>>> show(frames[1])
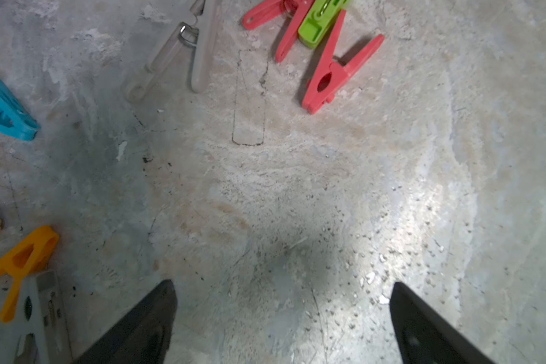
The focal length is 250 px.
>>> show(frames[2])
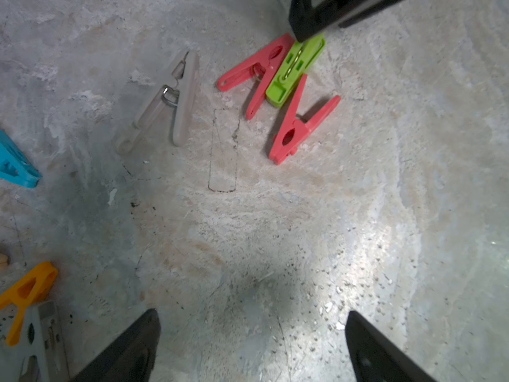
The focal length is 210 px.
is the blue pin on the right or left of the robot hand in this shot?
left
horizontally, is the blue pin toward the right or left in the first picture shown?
left
